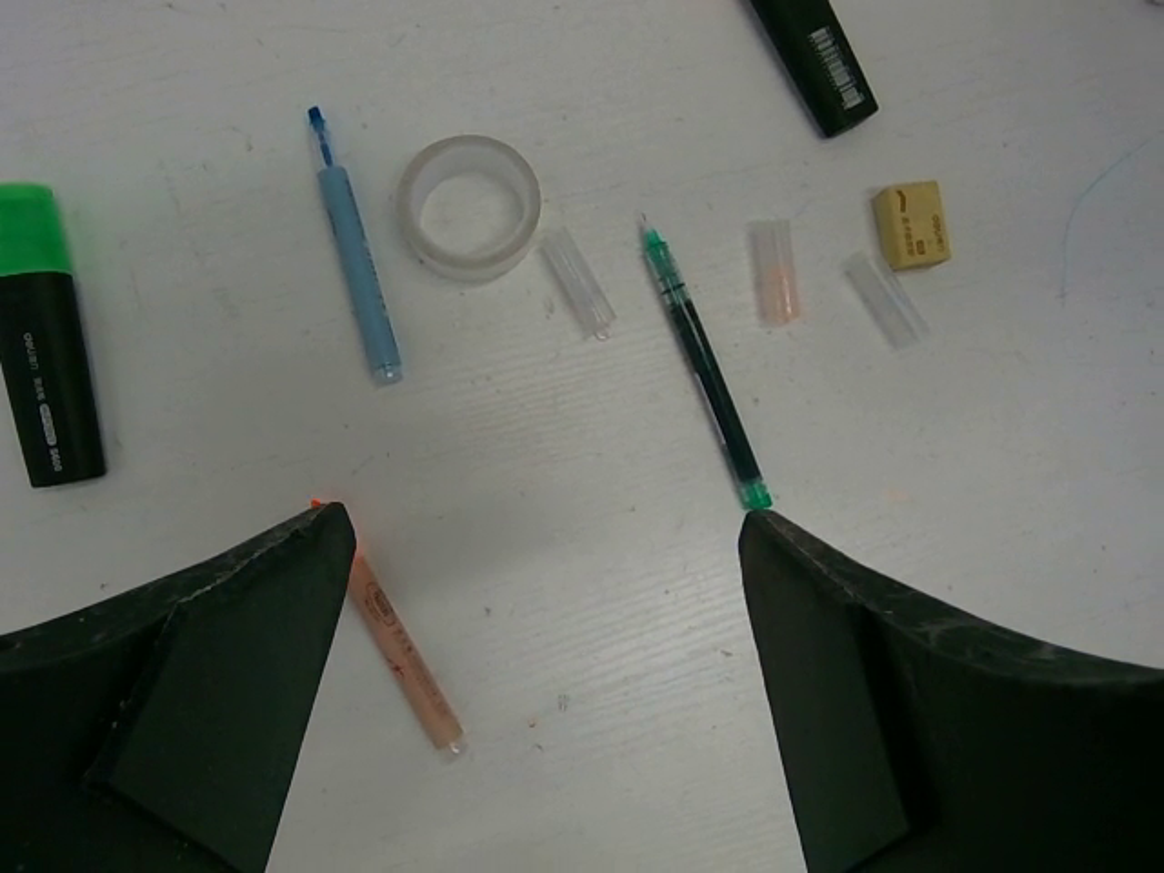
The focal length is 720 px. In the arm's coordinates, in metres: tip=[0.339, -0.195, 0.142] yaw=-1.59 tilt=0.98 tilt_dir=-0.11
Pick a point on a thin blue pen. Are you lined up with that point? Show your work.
Thin blue pen: pixel (382, 350)
Going straight down, the gripper lands at: (513, 515)
Error right in the picture ≈ -0.049 m
Error up in the picture ≈ 0.060 m
Picture right, in the arm's axes = (cos(yaw), sin(yaw)) = (cos(-1.59), sin(-1.59)) = (-0.019, -1.000)
Picture up, in the arm's axes = (-sin(yaw), cos(yaw)) = (1.000, -0.019)
Move = error right * picture right + error up * picture up = -0.049 * (-0.019, -1.000) + 0.060 * (1.000, -0.019) = (0.061, 0.048) m
New position = tip + move = (0.339, -0.195) + (0.061, 0.048) = (0.400, -0.147) m
Length of the move = sqrt(0.061^2 + 0.048^2) = 0.078 m
Lined up (within 0.02 m)? 0.078 >= 0.02, so no
